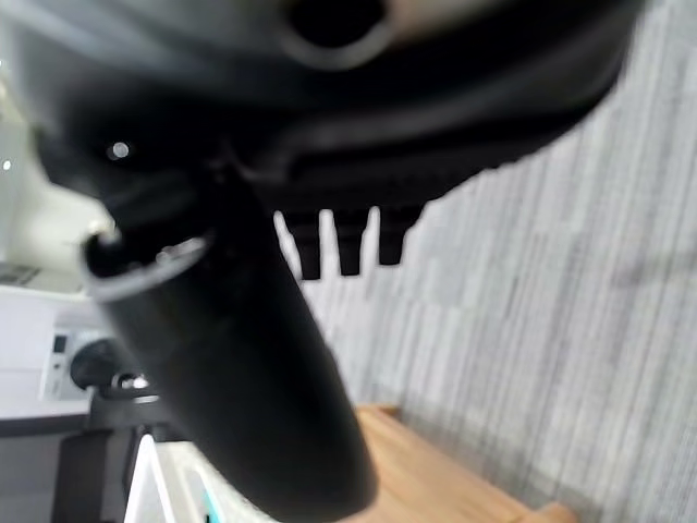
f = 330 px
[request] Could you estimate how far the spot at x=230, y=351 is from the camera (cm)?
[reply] It's about 5.5 cm away.
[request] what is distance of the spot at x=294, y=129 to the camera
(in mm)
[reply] About 50 mm from the camera.
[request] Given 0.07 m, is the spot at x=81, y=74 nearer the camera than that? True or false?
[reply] true
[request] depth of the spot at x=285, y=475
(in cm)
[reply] The spot at x=285, y=475 sits about 6.6 cm away.
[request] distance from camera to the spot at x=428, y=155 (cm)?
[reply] That's 5.6 cm.
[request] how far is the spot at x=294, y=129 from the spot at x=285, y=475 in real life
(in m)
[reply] Around 0.065 m.
